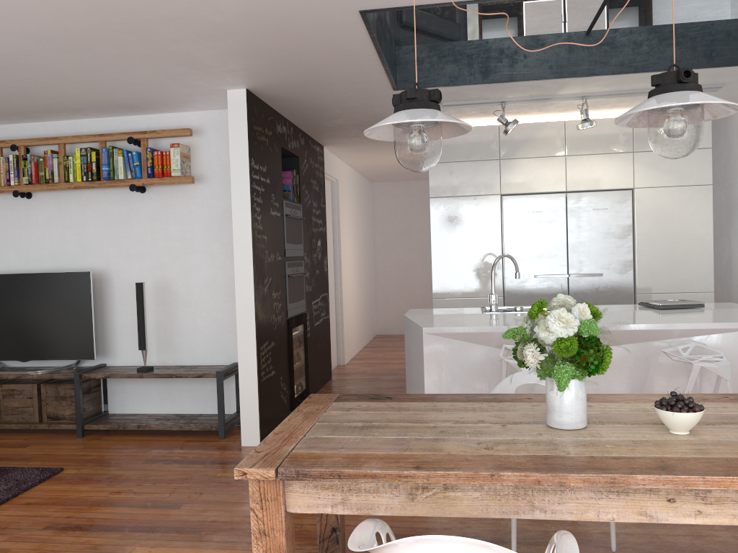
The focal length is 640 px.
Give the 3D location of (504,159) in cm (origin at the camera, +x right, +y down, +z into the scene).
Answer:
(120, -104, 569)

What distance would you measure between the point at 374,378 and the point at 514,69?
11.9 ft

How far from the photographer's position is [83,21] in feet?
10.2

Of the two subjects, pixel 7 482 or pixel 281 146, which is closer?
pixel 7 482

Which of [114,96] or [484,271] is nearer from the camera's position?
[114,96]

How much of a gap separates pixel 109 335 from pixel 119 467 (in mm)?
1416

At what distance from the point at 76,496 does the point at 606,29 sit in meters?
4.47

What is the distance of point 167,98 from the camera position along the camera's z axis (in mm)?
4616

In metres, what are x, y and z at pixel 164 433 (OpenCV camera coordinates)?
(-1.57, 1.21, 4.93)

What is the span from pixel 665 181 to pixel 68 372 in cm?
515

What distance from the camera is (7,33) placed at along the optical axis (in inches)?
127

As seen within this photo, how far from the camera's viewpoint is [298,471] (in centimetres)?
179

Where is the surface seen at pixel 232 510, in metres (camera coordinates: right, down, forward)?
(-0.72, 1.24, 3.37)

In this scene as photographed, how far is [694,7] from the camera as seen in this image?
400 centimetres

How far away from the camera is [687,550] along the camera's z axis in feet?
9.09

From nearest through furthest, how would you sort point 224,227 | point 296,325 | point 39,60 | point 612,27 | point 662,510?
point 662,510 → point 39,60 → point 612,27 → point 224,227 → point 296,325

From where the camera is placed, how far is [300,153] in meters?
5.87

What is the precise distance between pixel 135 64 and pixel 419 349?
7.98 feet

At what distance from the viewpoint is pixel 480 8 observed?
389 centimetres

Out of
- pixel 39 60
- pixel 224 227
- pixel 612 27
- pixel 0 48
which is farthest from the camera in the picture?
pixel 224 227

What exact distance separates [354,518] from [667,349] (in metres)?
1.94

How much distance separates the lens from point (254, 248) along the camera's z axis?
4479mm

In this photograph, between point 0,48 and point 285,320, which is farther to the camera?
point 285,320
